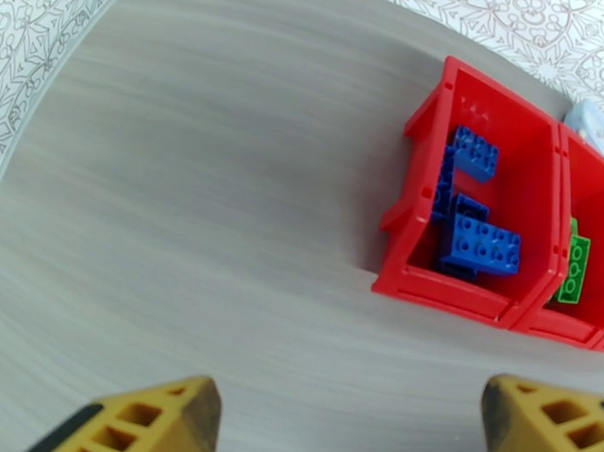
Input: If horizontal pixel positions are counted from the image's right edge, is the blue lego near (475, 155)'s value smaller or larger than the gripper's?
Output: Smaller
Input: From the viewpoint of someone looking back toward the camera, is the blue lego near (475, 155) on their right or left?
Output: Left
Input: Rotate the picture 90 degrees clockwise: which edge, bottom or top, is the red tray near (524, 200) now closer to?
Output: Bottom
